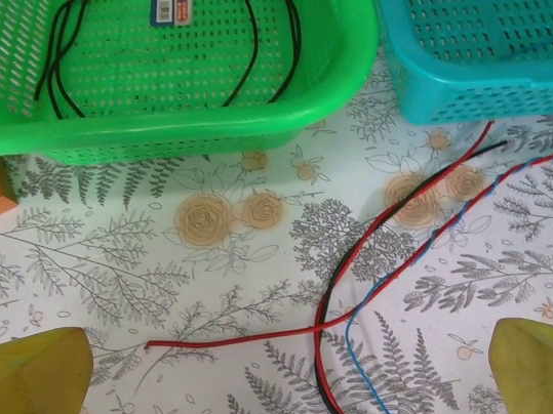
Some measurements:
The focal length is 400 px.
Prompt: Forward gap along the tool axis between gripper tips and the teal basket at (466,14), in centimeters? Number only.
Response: 31

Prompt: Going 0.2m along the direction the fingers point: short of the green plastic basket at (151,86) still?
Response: Yes.

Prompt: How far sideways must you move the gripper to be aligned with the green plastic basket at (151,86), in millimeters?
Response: left: 105

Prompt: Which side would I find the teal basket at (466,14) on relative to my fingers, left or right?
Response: right

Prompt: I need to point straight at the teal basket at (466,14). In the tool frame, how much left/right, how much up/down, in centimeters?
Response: right: 16, up: 6

